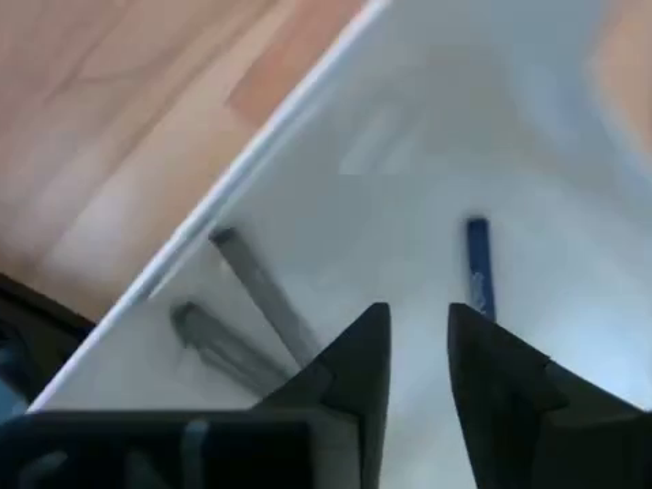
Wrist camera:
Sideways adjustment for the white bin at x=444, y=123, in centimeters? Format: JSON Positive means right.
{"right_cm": 1.0}

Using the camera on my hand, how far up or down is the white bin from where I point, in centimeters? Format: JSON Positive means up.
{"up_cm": 4.4}

